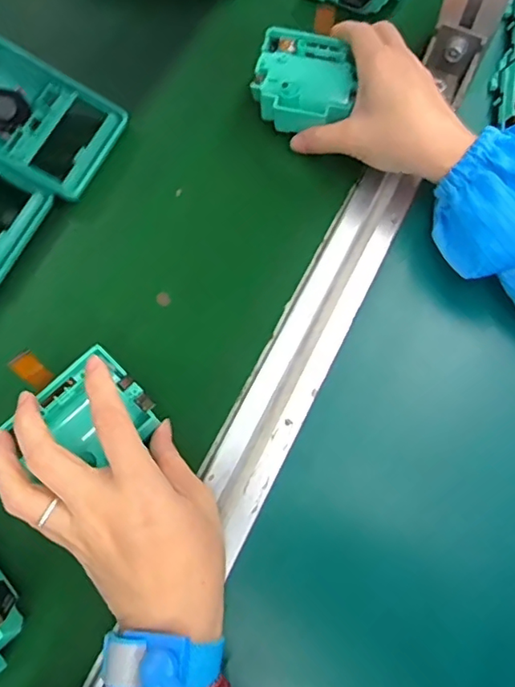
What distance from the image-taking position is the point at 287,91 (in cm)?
36.8

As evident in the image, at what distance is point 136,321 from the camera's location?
1.150ft

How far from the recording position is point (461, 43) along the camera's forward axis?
37.6 cm

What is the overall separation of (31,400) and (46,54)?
45.3 centimetres

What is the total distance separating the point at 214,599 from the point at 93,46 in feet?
1.862

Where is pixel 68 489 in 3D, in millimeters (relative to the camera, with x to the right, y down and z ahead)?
(-87, 67, 250)

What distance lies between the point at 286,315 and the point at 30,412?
0.165 meters

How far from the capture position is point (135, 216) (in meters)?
0.383

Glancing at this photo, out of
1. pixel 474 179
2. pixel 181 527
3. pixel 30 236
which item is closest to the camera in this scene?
pixel 181 527

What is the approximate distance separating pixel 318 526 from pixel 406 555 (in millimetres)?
86

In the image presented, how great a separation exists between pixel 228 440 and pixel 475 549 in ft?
1.011

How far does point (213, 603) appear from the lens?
0.839 feet

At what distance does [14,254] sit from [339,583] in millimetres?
396

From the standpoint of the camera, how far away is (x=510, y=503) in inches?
19.60

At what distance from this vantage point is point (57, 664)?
0.293 meters

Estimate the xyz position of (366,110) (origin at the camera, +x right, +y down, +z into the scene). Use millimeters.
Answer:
(67, -145, 336)

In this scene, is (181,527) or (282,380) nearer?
(181,527)

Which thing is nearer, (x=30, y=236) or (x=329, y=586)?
(x=30, y=236)

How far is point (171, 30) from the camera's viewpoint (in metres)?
0.493

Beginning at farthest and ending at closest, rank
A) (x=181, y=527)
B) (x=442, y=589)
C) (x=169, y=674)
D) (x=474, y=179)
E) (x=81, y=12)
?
(x=81, y=12), (x=442, y=589), (x=474, y=179), (x=181, y=527), (x=169, y=674)

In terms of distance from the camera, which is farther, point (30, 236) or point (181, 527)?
point (30, 236)

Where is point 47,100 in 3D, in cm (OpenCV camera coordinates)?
(-15.1, -17.5, 39.0)

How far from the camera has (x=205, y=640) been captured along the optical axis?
0.248 meters
